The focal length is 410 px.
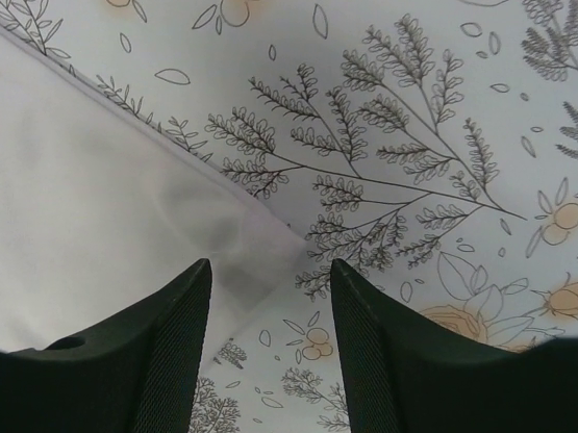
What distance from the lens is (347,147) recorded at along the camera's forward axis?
0.472ft

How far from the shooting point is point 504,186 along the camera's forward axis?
15.0 centimetres

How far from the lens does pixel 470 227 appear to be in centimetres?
15.6

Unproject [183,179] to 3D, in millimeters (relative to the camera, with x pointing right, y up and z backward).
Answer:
(-39, 14, -149)

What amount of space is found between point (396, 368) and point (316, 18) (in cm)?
10.6

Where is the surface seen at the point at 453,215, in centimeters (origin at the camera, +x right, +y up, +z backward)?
(6.1, 0.0, -15.4)

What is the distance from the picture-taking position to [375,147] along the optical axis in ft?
0.472

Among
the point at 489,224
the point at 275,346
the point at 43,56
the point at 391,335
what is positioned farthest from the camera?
the point at 275,346

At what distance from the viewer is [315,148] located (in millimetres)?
144

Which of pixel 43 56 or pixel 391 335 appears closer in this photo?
pixel 391 335

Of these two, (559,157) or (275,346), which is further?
(275,346)

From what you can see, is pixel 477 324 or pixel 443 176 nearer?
pixel 443 176

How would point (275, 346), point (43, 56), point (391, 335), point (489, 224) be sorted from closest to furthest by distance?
point (391, 335)
point (43, 56)
point (489, 224)
point (275, 346)

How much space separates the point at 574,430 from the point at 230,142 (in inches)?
4.94

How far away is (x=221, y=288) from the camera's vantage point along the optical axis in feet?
0.551

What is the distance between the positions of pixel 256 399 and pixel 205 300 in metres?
0.086

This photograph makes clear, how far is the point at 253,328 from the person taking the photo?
0.176 meters

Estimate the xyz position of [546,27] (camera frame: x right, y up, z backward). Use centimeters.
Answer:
(8.0, 5.9, -12.9)

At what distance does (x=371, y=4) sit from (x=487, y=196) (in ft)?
0.258

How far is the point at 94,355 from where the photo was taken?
2.46 inches

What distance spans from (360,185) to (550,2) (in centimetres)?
8.0

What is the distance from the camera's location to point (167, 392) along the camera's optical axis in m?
0.087

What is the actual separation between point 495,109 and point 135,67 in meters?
0.121
